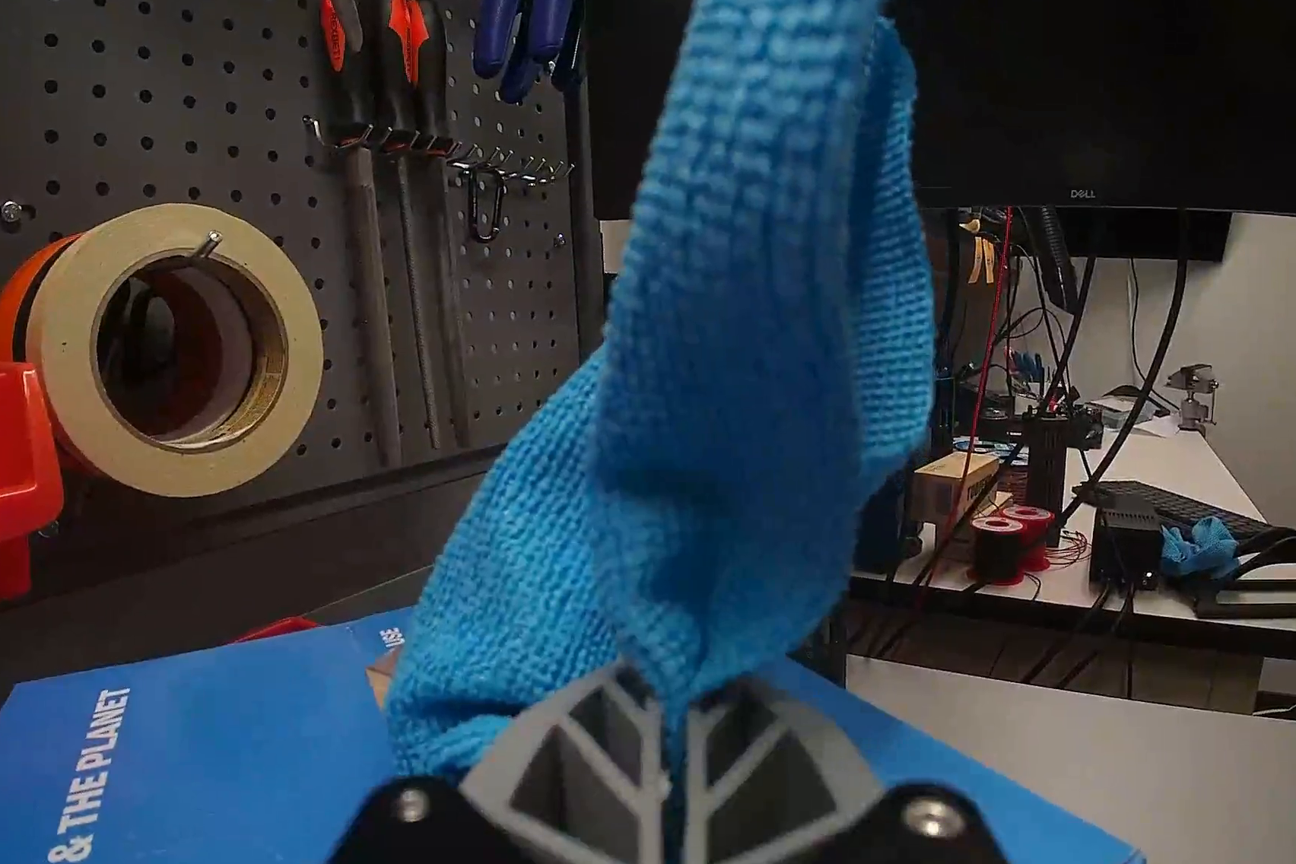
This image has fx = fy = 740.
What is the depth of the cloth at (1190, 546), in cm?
77.0
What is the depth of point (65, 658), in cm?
32.7
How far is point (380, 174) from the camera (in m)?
0.466
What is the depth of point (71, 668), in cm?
32.9
